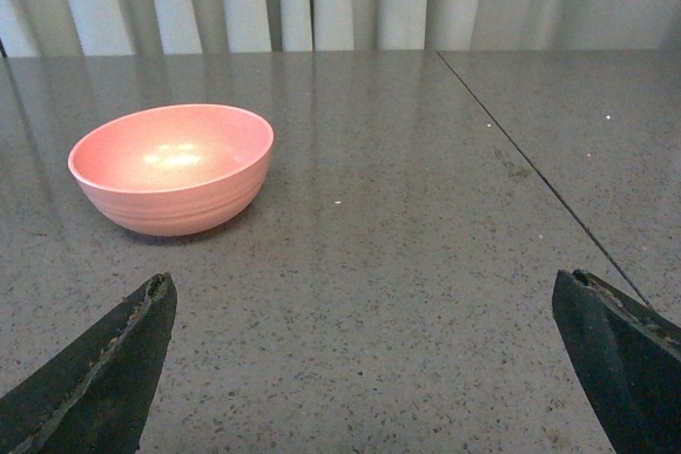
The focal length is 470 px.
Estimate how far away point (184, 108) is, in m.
0.378
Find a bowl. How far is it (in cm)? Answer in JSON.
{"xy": [169, 169], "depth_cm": 38.6}
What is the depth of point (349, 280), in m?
0.283
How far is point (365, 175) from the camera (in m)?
0.395
